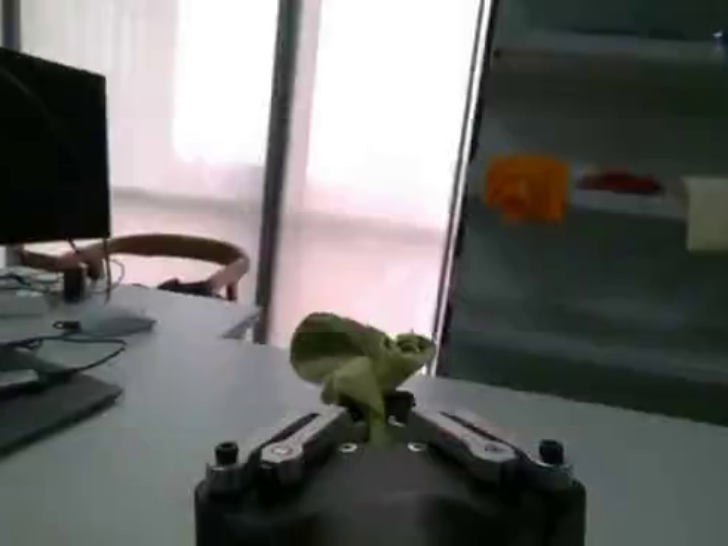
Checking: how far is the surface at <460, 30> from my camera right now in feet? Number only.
5.4

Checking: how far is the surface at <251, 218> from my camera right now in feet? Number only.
6.2

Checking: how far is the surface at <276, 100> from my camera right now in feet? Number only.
5.9

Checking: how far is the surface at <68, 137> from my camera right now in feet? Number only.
2.9

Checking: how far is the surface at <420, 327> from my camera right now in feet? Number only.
5.9

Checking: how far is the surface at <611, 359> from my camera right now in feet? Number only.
3.8

